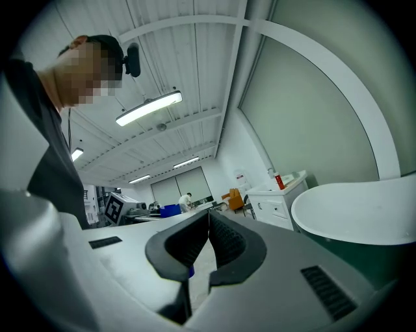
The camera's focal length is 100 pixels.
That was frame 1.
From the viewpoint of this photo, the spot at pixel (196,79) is 1.5 m away.
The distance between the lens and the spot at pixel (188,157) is 4.3 m.
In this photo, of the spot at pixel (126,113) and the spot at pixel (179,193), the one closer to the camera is the spot at pixel (126,113).
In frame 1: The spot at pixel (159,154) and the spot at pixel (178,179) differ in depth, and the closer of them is the spot at pixel (159,154).
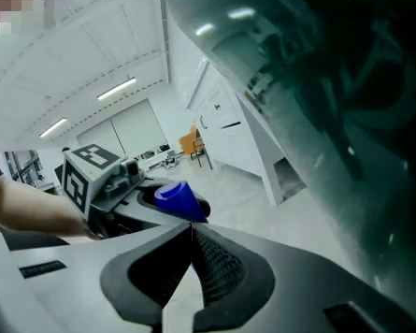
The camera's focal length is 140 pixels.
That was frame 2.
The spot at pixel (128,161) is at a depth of 0.2 m.
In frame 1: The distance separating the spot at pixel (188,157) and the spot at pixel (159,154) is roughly 1.3 m.
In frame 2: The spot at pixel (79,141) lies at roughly 4.2 m from the camera.
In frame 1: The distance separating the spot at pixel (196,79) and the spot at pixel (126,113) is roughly 1.4 m.
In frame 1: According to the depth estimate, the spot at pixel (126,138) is 2.0 m from the camera.
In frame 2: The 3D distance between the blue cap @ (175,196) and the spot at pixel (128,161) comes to 0.1 m.
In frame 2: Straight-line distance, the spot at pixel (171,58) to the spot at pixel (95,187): 4.0 m.
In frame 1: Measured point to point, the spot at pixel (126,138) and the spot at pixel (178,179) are 3.0 m apart.
